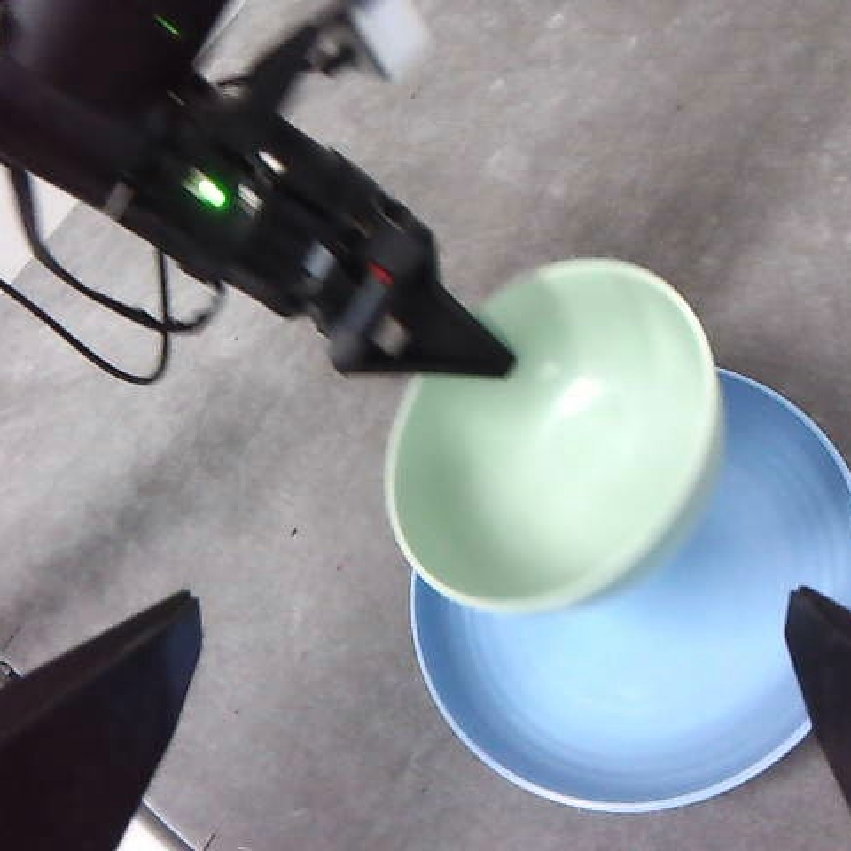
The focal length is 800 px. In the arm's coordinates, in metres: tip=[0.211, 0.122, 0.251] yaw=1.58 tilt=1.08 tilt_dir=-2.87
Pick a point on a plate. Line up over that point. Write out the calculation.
Plate: pixel (692, 694)
Going straight down, the gripper lands: below the image
Gap right in the image ~ -0.016 m
Gap up in the image ~ 0.057 m
Image right, in the arm's axes = (cos(yaw), sin(yaw)) = (cos(1.58), sin(1.58)) = (-0.009, 1.000)
Image up, in the arm's axes = (-sin(yaw), cos(yaw)) = (-1.000, -0.009)
Move = gap right * image right + gap up * image up = -0.016 * (-0.009, 1.000) + 0.057 * (-1.000, -0.009) = (-0.057, -0.017) m
Target = tip + move = (0.211, 0.122) + (-0.057, -0.017) = (0.154, 0.105) m
Distance to move = sqrt((-0.057)**2 + (-0.017)**2) = 0.059 m
Already lined up (within 0.02 m)? 0.059 >= 0.02, so no
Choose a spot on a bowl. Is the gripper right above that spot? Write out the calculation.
Bowl: pixel (559, 435)
Going straight down, the gripper lands: below the image
Gap right in the image ~ -0.046 m
Gap up in the image ~ 0.154 m
Image right, in the arm's axes = (cos(yaw), sin(yaw)) = (cos(1.58), sin(1.58)) = (-0.009, 1.000)
Image up, in the arm's axes = (-sin(yaw), cos(yaw)) = (-1.000, -0.009)
Move = gap right * image right + gap up * image up = -0.046 * (-0.009, 1.000) + 0.154 * (-1.000, -0.009) = (-0.154, -0.047) m
Target = tip + move = (0.211, 0.122) + (-0.154, -0.047) = (0.057, 0.075) m
Distance to move = sqrt((-0.154)**2 + (-0.047)**2) = 0.161 m
Lined up (within 0.02 m)? 0.161 >= 0.02, so no
